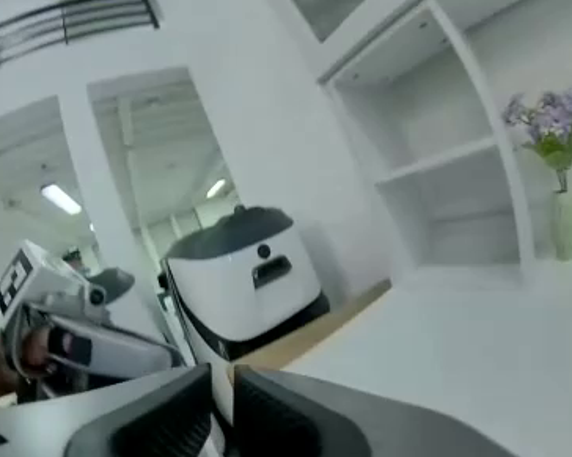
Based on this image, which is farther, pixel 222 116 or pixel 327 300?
pixel 222 116

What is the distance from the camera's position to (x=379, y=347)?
1.237 ft

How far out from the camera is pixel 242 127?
53.39 inches

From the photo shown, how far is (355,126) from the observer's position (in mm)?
547

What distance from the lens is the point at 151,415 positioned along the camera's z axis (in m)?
0.050

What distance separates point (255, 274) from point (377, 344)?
494mm

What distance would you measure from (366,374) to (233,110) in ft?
4.845

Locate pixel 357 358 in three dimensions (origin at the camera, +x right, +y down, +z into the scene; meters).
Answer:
(0.127, 0.211, 0.366)

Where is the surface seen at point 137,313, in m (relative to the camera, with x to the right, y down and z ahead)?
(-0.463, 0.272, 0.617)

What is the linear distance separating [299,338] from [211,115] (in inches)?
63.40

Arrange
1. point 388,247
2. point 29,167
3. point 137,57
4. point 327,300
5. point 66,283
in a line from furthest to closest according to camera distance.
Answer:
point 29,167 → point 137,57 → point 327,300 → point 388,247 → point 66,283

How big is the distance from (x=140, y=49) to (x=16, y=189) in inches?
93.92

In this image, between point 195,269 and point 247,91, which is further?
point 247,91

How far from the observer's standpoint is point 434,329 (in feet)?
1.216

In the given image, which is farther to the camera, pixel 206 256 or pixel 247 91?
pixel 247 91

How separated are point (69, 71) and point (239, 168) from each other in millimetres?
1504

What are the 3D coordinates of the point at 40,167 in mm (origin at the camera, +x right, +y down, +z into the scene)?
(-2733, -808, 1744)

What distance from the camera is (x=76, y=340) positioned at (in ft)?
0.360

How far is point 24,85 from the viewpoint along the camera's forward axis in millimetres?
894

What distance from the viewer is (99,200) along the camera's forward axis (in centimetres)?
115.4

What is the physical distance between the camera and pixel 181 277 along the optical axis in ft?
2.618

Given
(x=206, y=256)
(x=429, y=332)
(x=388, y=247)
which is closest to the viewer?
(x=429, y=332)

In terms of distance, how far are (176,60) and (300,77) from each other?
4.450 ft
